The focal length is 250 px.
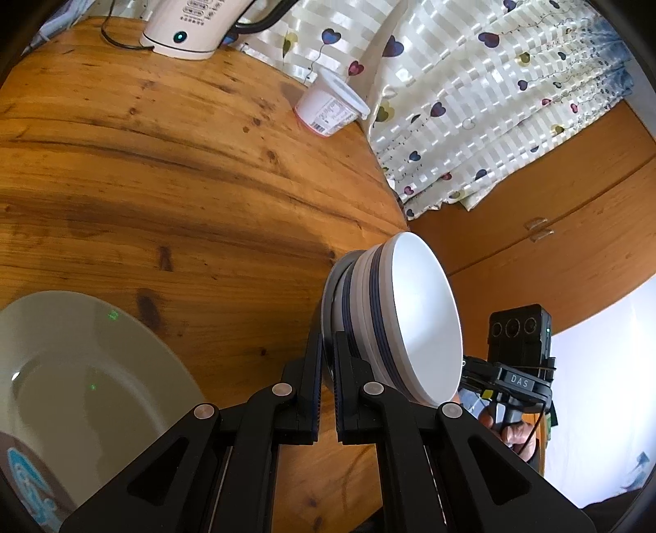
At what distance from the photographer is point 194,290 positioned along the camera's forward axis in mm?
156

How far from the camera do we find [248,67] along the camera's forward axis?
339 millimetres

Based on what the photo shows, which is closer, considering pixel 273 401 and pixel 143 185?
pixel 273 401

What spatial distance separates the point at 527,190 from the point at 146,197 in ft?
3.876

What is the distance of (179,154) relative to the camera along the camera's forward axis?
182 millimetres

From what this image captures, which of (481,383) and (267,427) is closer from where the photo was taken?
(267,427)

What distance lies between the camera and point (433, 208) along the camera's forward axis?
3.368 ft

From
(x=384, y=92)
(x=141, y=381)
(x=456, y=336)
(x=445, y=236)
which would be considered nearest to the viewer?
(x=141, y=381)

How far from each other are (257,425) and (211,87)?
0.372 m

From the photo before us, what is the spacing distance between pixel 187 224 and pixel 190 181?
4.4 centimetres

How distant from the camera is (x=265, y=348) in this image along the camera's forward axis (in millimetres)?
178

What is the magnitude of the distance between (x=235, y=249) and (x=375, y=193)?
1.084 feet

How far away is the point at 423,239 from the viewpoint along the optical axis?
1090 millimetres

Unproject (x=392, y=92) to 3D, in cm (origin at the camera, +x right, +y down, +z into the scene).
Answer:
(16.2, -44.9, 48.4)

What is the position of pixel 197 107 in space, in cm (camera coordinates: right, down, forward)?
(-14.8, -19.4, 21.6)

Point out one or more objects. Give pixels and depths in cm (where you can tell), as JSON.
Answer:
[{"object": "large white plate", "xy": [82, 369]}, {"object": "small plate", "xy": [330, 295], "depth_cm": 14.2}, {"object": "table", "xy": [164, 185], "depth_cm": 16.2}]

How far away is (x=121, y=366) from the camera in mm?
84

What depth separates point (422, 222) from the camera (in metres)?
1.088
